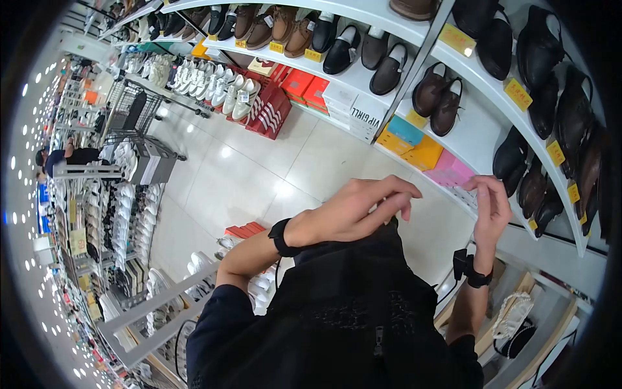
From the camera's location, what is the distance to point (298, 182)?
1508 millimetres

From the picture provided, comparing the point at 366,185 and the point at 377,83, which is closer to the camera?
the point at 366,185

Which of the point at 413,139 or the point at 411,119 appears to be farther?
the point at 413,139

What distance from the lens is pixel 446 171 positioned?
97.4cm

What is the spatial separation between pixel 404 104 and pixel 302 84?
2.517 feet

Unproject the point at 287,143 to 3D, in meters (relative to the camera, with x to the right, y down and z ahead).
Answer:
(-0.185, -0.396, 1.545)

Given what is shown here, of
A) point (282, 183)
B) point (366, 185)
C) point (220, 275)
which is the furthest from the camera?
point (282, 183)

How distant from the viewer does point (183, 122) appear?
171.7cm

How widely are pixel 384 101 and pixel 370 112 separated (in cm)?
28.1

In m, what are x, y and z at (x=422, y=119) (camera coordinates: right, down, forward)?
(0.423, -0.278, 0.629)

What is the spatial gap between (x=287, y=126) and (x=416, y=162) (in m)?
1.019

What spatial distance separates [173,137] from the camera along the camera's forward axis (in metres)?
1.800

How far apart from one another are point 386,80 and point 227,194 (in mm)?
1547

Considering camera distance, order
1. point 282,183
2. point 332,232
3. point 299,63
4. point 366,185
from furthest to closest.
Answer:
point 282,183
point 299,63
point 332,232
point 366,185

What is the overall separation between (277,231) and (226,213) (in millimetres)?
1586

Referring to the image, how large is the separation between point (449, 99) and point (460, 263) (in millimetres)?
561

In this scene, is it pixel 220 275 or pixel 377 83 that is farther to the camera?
pixel 377 83

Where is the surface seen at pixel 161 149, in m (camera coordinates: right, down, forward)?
(-1.520, -0.452, 1.594)

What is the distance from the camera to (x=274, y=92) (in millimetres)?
1158

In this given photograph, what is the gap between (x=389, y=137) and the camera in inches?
41.76

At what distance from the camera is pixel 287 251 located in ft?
0.982

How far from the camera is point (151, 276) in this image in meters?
0.727

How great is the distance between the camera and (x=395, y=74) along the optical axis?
588mm
